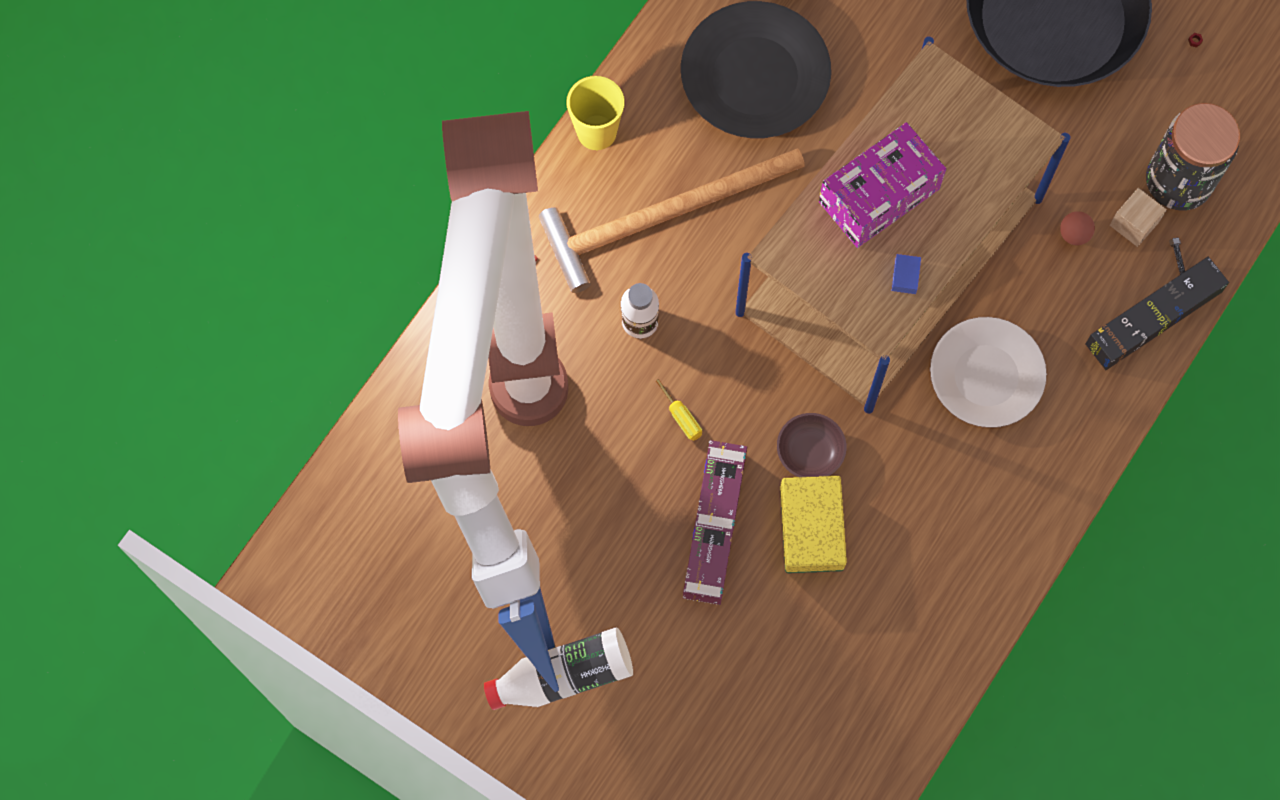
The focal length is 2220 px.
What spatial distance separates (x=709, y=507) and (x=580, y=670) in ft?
1.52

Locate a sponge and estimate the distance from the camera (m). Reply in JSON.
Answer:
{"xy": [813, 524], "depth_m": 2.674}

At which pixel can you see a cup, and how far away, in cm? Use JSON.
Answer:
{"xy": [595, 111], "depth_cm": 286.2}

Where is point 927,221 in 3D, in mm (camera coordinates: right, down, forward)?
(339, -210, 2622)

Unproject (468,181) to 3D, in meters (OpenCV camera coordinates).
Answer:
(-0.156, -0.199, 2.025)

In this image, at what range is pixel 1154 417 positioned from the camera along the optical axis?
2754 millimetres

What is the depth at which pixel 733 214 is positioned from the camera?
283.5cm

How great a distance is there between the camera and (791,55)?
2.90 metres

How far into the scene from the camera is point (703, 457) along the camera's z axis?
274.0cm

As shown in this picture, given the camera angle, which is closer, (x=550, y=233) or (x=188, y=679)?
(x=550, y=233)

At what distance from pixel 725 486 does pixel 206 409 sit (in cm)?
129.0

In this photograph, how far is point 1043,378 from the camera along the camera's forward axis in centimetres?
274.9

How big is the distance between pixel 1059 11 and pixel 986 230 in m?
0.45

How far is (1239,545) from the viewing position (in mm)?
3609

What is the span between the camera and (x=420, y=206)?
378.7cm

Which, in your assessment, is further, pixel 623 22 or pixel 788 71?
pixel 623 22

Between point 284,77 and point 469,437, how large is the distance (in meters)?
1.90

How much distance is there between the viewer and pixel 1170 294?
276.1cm

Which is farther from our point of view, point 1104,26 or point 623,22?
point 623,22
